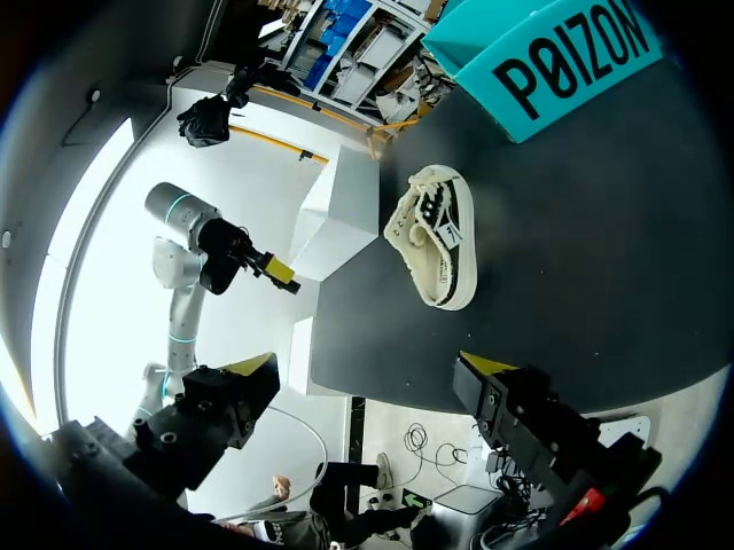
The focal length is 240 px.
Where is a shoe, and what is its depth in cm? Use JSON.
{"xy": [436, 235], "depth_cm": 30.1}
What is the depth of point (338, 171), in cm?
60.2
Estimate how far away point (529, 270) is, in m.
0.25
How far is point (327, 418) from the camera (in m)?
1.55
